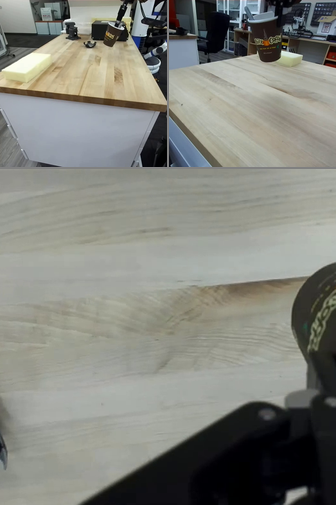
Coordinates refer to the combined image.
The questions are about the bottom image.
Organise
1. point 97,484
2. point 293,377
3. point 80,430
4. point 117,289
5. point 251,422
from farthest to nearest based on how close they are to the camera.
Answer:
point 97,484, point 80,430, point 293,377, point 117,289, point 251,422

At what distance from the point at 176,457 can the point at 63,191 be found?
266 millimetres

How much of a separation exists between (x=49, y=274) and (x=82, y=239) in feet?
0.127

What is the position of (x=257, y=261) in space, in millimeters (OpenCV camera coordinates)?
(69, -58, 355)

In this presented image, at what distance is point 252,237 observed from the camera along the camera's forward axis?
0.342 metres

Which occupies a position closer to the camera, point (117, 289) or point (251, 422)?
point (251, 422)

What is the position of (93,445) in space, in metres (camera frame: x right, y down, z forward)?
(-0.070, 0.106, 0.479)

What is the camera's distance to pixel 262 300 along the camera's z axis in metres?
0.375

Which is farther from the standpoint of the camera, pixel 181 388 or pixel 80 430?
pixel 80 430

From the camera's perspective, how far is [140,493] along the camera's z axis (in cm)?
9.4

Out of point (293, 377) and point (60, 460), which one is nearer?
point (293, 377)

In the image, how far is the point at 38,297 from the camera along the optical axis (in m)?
0.379

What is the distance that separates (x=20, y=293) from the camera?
0.377 m

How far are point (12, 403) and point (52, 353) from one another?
71mm

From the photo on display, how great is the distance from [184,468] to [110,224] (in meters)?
0.267

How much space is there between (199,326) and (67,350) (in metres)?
0.110

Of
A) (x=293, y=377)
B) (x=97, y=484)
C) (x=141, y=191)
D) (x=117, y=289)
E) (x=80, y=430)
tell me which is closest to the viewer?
(x=141, y=191)

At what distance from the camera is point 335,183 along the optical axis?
1.034 ft

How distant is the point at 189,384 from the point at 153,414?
1.96 inches

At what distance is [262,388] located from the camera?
17.04 inches

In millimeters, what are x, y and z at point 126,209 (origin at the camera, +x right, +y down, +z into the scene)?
(-27, -88, 334)

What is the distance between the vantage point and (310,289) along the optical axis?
216 mm

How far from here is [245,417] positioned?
0.382 feet
